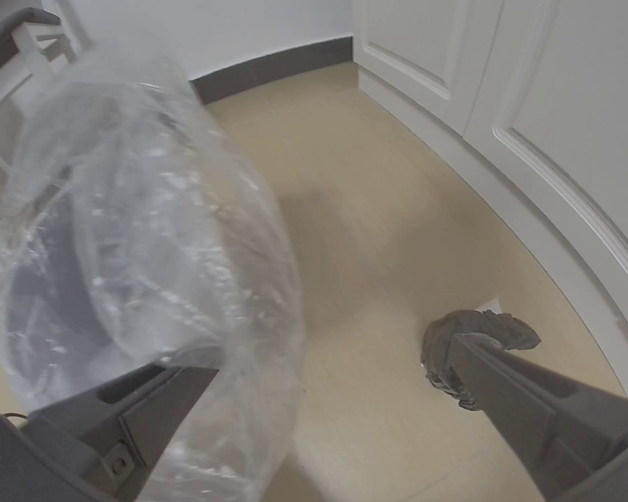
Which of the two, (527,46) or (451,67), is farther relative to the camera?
(451,67)

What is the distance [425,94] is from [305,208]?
321 mm

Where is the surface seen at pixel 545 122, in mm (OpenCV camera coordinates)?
(295, -155, 211)

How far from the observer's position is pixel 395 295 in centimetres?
34.8

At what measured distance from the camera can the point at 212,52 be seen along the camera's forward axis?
1.838ft

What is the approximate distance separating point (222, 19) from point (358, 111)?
47.2cm

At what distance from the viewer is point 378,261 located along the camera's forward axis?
37.6cm

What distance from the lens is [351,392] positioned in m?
0.297

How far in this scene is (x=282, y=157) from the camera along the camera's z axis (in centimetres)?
51.1

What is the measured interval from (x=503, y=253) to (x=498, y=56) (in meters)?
0.307

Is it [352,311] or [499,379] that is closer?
[499,379]

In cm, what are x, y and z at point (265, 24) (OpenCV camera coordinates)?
(-15.6, -65.1, 54.2)

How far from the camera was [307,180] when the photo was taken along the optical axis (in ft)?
1.544

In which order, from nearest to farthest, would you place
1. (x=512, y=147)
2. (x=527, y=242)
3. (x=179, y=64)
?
1. (x=512, y=147)
2. (x=527, y=242)
3. (x=179, y=64)

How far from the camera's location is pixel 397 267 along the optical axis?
1.204ft

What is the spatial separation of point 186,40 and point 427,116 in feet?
2.202

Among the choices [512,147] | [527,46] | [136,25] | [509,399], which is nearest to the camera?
[509,399]

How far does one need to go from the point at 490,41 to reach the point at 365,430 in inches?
21.17

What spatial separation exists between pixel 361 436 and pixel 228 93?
2.956 ft

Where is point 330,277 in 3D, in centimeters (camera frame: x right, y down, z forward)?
(2.5, 4.0, 37.3)

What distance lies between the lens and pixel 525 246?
348 mm

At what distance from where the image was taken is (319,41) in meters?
0.639

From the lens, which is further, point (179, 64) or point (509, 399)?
point (179, 64)
